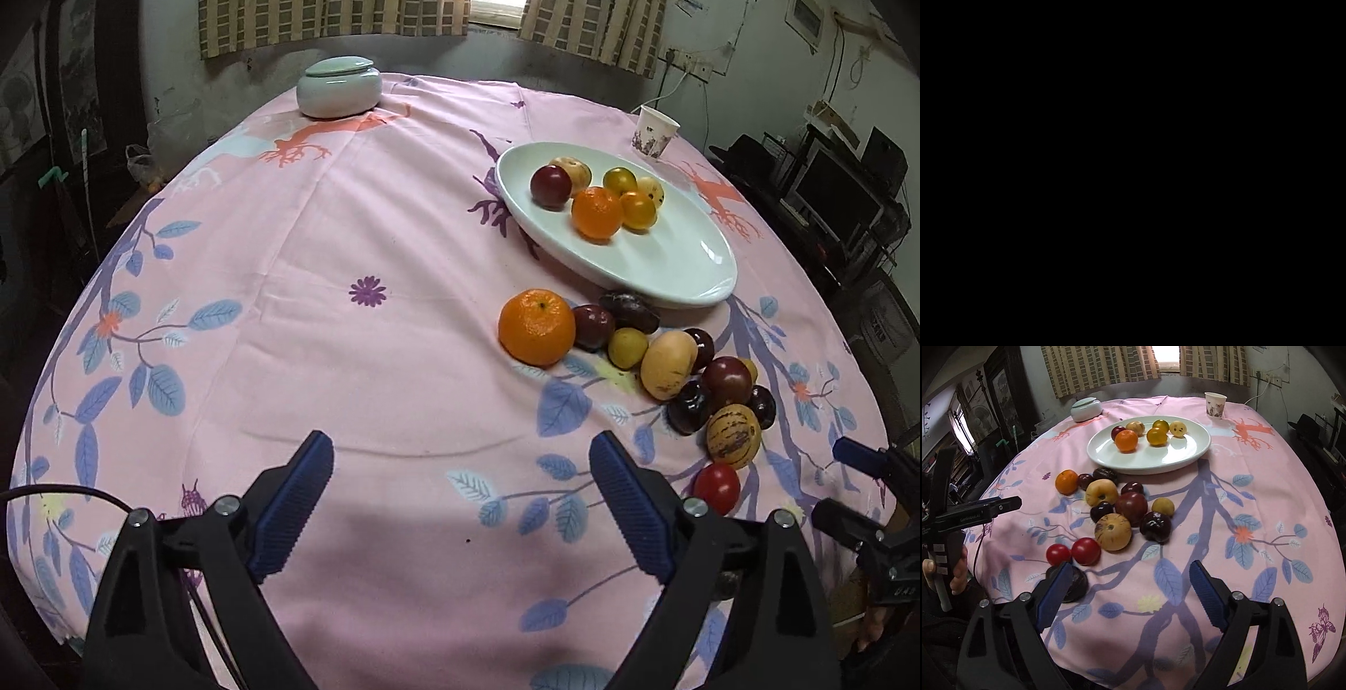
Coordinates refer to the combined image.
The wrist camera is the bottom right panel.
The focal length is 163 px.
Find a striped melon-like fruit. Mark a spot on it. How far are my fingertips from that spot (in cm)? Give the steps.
Where the fingertips would meet: at (1133, 563), depth ≈ 12.9 cm
Striped melon-like fruit: at (1113, 532), depth ≈ 17.2 cm
Ahead = object depth - fingertip depth = 17.2 - 12.9 = 4.3 cm
Right of the fingertips ≈ -2.1 cm
Down from the fingertips ≈ -2.2 cm
Total distance = √(ahead² + right² + down²) = √(4.3² + (-2.1)² + (-2.2)²) = 5.3 cm
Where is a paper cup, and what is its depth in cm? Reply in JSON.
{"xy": [1215, 404], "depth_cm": 36.1}
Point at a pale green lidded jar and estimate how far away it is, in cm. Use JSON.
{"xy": [1086, 409], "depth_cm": 53.4}
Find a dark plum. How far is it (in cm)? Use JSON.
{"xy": [1117, 431], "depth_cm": 32.6}
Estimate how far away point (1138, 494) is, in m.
0.198
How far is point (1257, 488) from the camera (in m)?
0.203
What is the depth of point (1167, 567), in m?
0.166
